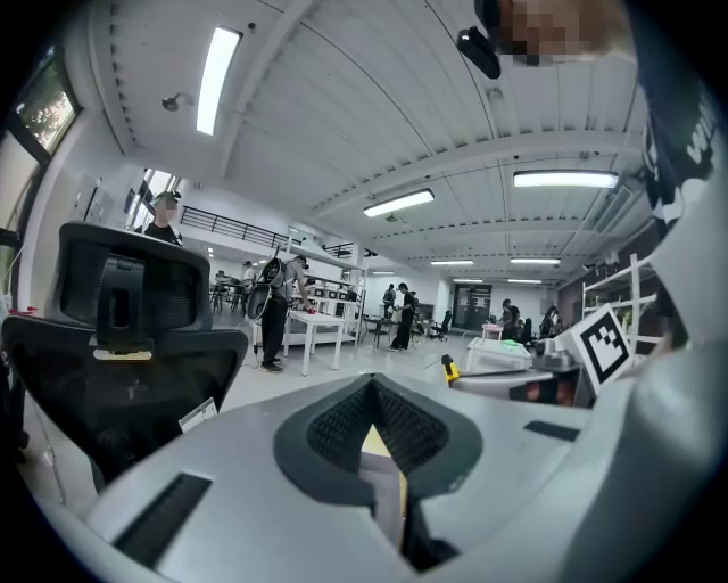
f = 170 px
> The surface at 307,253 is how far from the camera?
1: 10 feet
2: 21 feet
1
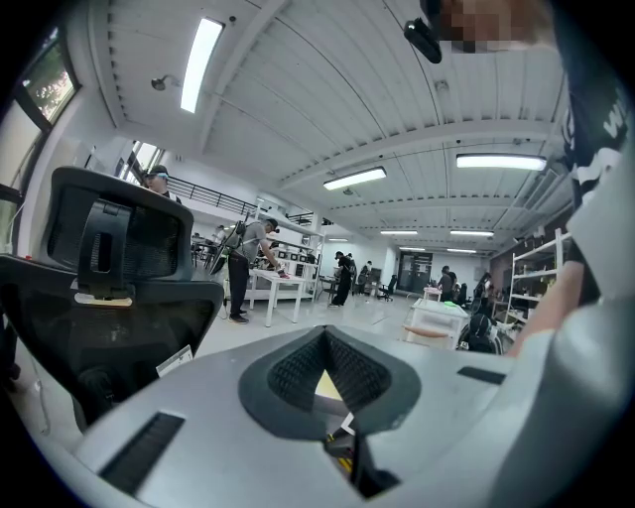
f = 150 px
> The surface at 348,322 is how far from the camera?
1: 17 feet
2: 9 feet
2
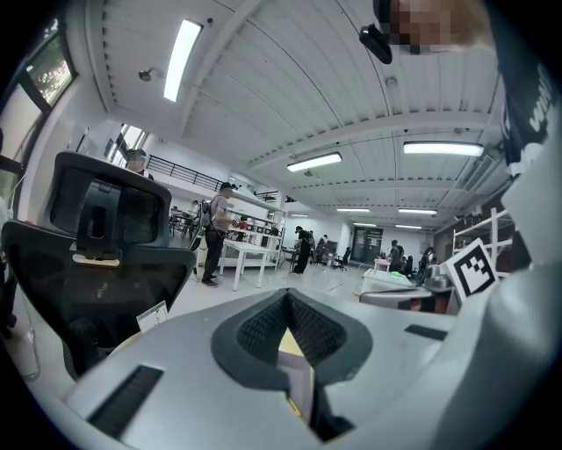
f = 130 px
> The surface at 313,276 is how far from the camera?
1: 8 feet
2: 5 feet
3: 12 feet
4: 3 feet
3
